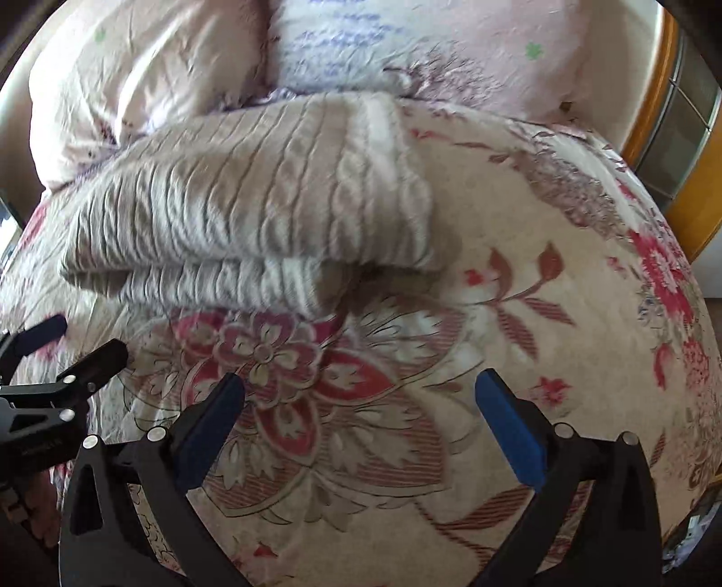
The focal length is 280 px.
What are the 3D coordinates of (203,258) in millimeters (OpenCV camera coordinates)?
(-82, -21, 129)

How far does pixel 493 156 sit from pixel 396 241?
17.0cm

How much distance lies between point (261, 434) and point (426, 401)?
73 mm

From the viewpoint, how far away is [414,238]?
0.368ft

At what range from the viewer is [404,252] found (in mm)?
118

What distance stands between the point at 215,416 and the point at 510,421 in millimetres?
101

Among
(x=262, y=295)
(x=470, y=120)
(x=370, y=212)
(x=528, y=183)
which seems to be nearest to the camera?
(x=370, y=212)

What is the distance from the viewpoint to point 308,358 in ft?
0.405

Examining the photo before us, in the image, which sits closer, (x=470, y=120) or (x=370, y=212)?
(x=370, y=212)

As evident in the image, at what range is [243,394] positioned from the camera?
106 mm

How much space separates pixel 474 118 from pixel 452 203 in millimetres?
166

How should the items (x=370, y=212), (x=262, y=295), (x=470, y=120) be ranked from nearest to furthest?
(x=370, y=212)
(x=262, y=295)
(x=470, y=120)

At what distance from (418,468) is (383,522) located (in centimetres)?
2.8

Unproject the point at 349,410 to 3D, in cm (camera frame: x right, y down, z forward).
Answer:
(-0.4, 4.7, 11.1)

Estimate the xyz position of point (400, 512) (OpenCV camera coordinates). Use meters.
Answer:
(0.016, 0.086, 0.087)

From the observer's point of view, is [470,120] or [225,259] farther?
[470,120]

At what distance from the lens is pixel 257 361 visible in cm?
12.3

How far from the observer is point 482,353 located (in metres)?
0.120

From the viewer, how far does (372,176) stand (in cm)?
11.1

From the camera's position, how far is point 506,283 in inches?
5.47

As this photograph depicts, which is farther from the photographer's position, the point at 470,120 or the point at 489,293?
the point at 470,120

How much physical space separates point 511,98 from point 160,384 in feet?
1.343

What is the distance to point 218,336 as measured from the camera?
12.9cm
